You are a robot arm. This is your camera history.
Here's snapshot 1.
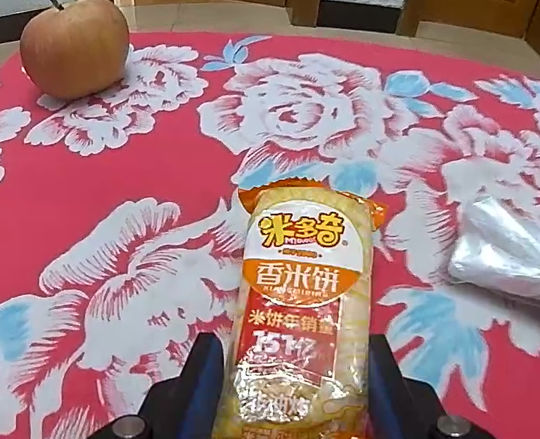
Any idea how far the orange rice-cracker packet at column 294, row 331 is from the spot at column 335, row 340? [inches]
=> Around 0.4 inches.
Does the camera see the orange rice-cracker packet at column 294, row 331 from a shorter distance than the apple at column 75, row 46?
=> Yes.
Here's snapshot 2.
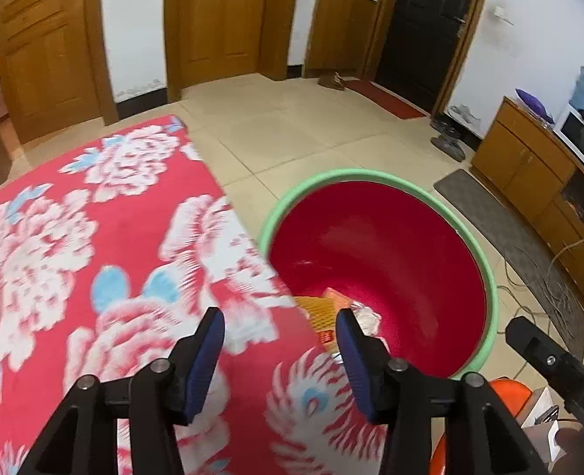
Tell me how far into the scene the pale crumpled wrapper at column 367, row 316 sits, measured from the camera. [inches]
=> Around 16.0 inches.
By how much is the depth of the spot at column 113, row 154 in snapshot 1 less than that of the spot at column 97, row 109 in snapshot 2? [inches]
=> 42.7 inches.
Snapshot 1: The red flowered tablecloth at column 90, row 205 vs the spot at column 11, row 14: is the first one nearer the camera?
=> Yes.
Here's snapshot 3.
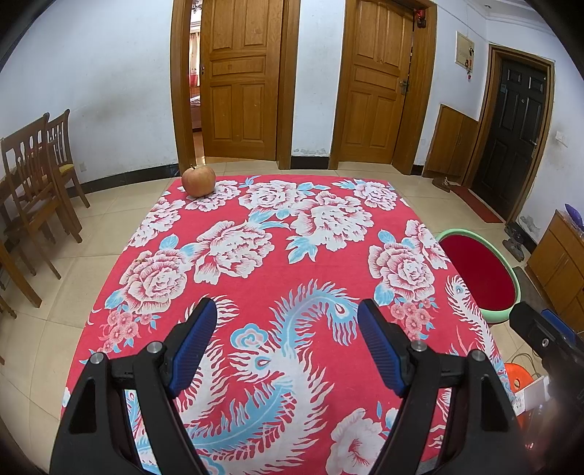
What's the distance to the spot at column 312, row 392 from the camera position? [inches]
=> Around 6.8 inches.
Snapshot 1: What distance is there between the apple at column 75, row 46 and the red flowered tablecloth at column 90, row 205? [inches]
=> Around 4.0 inches.
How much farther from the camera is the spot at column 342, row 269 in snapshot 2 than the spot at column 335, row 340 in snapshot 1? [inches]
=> 11.8 inches.
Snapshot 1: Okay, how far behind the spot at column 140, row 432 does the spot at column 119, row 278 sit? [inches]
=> Around 3.7 inches.
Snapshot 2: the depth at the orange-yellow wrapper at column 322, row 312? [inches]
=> Around 15.3 inches.
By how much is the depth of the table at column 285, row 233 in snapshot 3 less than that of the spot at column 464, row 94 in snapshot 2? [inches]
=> 49.2 inches.
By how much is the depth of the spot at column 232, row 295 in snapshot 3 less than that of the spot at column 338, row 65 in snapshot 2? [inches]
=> 72.8 inches.
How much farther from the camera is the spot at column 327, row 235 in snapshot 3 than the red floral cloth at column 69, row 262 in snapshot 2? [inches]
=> 7.6 inches.
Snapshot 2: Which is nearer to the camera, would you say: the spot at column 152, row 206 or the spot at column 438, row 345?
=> The spot at column 152, row 206.
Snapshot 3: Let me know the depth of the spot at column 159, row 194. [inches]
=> Around 61.0 inches.
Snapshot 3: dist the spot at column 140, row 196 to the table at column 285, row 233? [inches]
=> Around 68.1 inches.
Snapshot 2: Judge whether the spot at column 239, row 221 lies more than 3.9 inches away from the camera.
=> Yes.
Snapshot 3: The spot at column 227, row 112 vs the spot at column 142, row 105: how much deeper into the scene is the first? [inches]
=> Around 21.0 inches.
